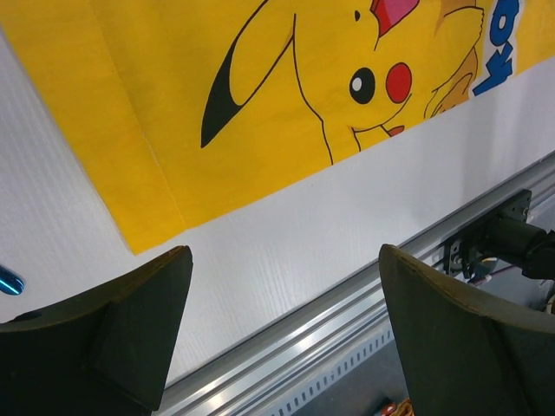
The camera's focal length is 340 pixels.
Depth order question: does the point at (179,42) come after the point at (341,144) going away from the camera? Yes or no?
no

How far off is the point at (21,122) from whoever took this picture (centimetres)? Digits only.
18.0

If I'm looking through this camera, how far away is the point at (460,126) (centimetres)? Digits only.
38.8

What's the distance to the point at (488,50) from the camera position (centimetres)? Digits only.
36.1

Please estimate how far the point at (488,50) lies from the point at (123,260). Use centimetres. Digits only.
41.3

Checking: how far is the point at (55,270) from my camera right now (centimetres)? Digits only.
21.6

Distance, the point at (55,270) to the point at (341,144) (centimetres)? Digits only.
23.8

